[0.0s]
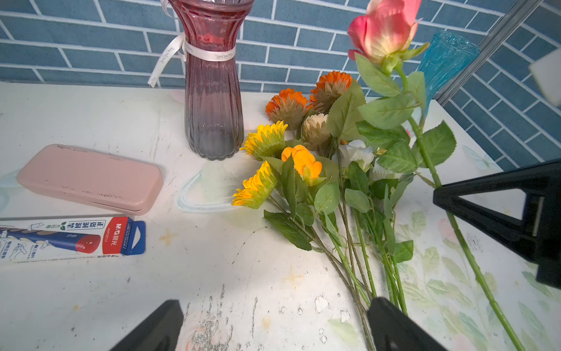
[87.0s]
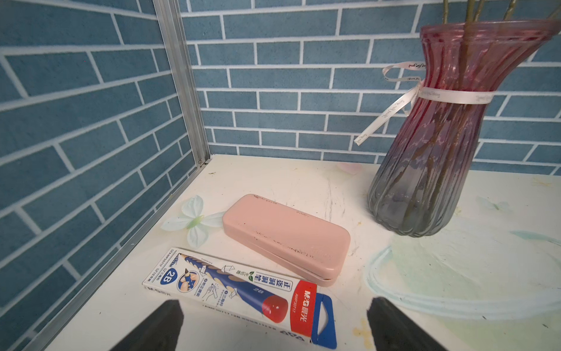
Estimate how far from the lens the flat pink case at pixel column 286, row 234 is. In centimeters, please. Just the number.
23.9

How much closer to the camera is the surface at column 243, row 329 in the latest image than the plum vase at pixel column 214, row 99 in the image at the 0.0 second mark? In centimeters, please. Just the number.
11.0

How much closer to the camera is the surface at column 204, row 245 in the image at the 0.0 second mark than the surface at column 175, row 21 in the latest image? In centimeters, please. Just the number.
11.9

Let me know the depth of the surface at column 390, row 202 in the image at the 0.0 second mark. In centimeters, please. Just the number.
31.9

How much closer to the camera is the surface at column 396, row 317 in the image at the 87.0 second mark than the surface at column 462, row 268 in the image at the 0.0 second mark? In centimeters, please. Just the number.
27.3

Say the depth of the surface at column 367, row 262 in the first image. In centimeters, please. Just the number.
30.3

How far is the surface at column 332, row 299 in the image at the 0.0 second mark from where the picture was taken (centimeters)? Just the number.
27.0

